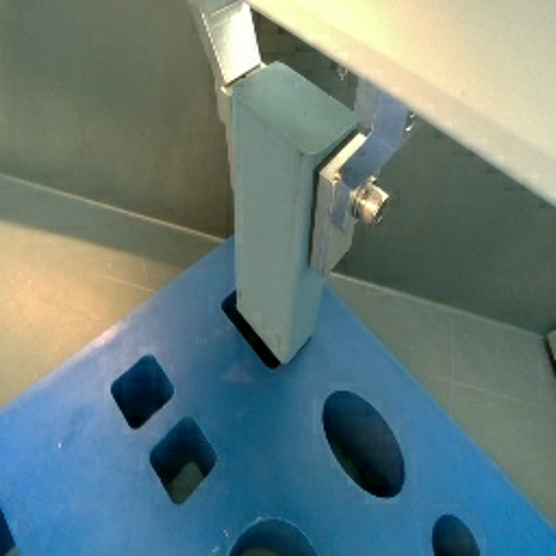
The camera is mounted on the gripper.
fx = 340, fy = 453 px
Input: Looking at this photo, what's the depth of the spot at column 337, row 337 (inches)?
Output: roughly 8 in
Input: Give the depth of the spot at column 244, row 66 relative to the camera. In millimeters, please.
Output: roughly 124 mm
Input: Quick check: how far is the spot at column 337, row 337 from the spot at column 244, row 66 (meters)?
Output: roughly 0.12 m
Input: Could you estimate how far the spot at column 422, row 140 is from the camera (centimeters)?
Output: roughly 24 cm
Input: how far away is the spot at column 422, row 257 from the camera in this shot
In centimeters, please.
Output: roughly 28 cm
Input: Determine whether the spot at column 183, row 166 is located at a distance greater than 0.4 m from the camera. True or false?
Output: false
